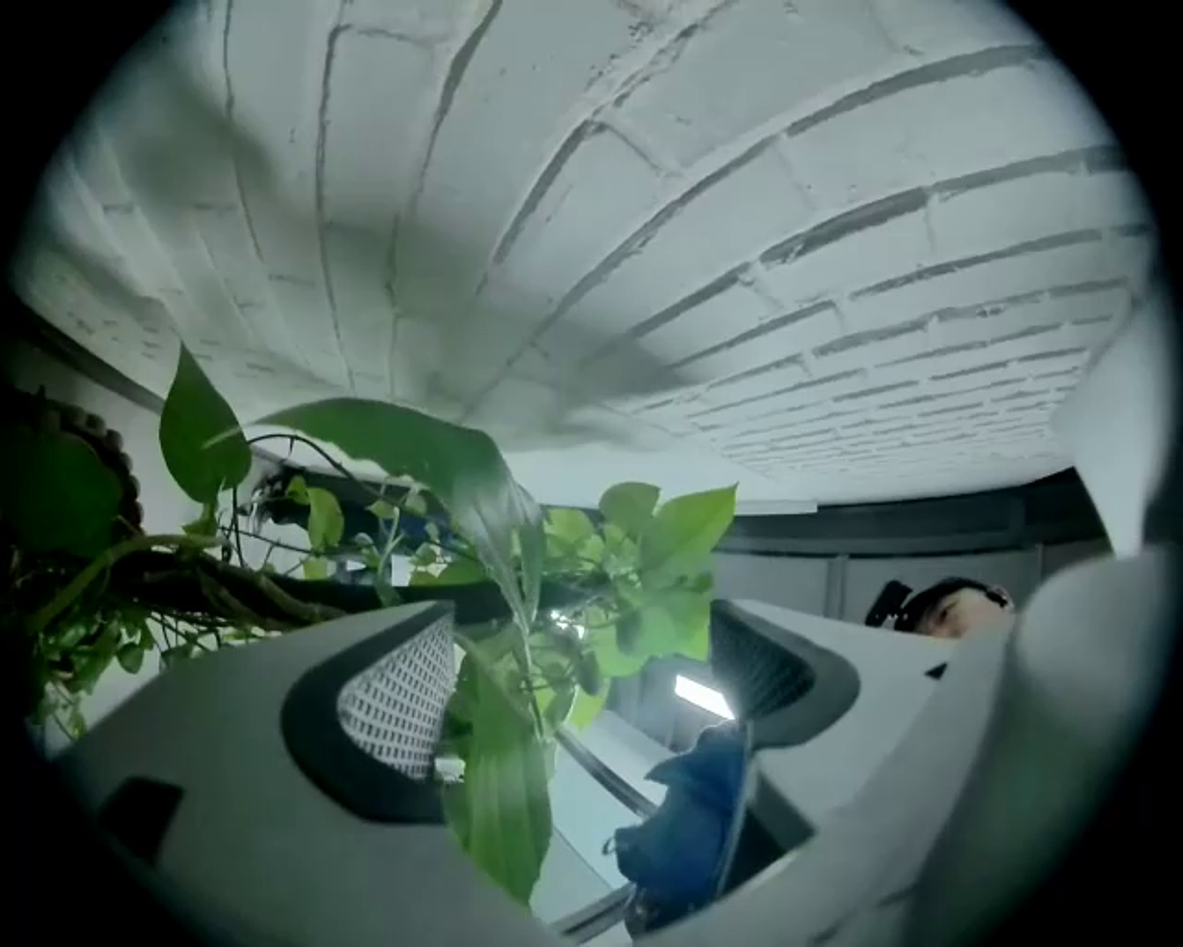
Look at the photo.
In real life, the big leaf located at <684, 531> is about 18 cm long.
